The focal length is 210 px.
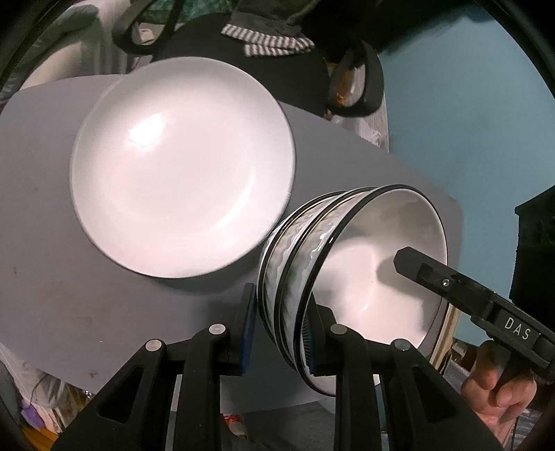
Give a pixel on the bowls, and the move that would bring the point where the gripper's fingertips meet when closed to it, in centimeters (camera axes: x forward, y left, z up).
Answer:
[375, 271], offset (2.8, -8.0, 0.4)

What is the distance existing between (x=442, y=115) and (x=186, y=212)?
2.326 feet

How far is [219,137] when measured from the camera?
0.525 feet

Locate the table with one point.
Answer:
[69, 278]

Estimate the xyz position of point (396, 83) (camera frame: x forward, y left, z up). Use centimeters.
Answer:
(56.6, -45.9, 57.3)

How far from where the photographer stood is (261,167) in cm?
17.0

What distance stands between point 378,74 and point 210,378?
0.55m

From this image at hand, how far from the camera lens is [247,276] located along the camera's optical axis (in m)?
0.19

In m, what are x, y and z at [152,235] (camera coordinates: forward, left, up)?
(0.139, 0.092, -0.001)

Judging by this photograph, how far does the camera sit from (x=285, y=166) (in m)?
0.16

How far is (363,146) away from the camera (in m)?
0.24

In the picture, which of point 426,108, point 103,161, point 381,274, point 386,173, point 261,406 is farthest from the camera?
point 426,108

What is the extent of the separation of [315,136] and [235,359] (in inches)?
8.76

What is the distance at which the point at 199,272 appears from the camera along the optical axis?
0.14m

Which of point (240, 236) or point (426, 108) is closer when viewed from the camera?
point (240, 236)

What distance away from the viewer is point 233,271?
0.622 feet

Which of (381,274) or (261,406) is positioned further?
(261,406)

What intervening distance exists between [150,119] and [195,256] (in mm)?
117

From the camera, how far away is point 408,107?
53.7 cm
